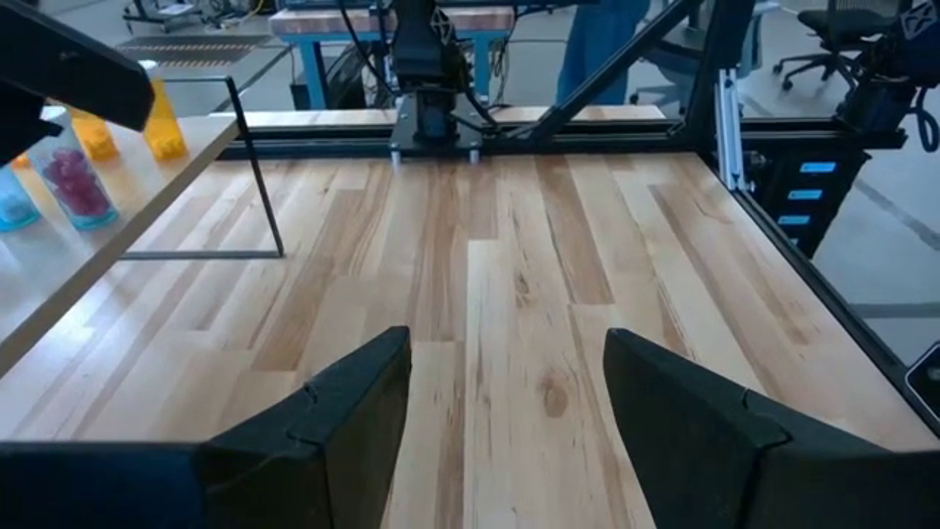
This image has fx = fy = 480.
the pale yellow bottle at pixel (162, 131) left-right offset from the gripper axis: 232 millimeters to the left.
hand-cam up/down offset from the gripper's centerline to the pale yellow bottle at pixel (162, 131): 32 millimeters up.
gripper advance to level with the pale yellow bottle at pixel (162, 131): 251 millimeters.
